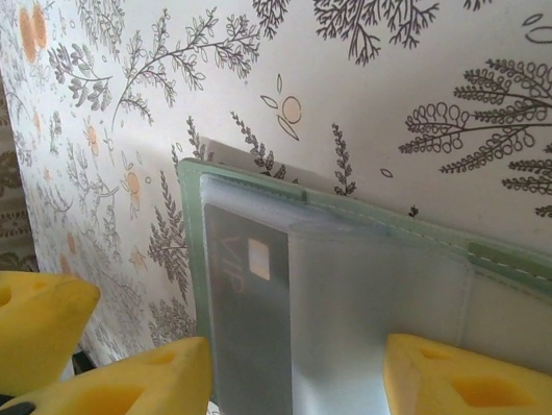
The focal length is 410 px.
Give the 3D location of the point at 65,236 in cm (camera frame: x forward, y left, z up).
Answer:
(35.4, 18.0, -2.4)

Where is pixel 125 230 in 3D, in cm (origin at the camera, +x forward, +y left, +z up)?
(23.2, 8.5, -1.3)

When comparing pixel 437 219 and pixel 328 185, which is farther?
pixel 328 185

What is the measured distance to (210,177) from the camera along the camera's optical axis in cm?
13.1

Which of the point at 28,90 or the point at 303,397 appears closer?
the point at 303,397

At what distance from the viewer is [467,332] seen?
0.270 ft

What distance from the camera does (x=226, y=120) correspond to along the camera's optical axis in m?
0.13

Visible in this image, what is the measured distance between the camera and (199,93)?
0.14m

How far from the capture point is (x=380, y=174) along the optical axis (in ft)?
0.30

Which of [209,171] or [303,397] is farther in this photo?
[209,171]

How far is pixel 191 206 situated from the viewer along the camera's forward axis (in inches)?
5.79

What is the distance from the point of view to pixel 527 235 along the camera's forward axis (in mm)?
71

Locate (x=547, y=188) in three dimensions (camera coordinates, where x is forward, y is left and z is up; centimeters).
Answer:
(6.7, -4.6, 0.3)

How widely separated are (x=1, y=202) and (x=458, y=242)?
586mm

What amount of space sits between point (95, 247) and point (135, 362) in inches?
9.18

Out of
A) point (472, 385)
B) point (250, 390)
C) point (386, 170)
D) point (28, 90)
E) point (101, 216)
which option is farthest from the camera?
point (28, 90)

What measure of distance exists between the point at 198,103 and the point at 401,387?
0.363ft

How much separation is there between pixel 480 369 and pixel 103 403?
6.7 cm

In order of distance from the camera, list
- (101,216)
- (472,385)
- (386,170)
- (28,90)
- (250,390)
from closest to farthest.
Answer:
(472,385) < (386,170) < (250,390) < (101,216) < (28,90)

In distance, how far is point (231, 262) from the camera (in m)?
0.12

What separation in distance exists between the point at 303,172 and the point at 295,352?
47mm

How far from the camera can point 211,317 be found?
148 millimetres

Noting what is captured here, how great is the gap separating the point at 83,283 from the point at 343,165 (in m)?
0.11
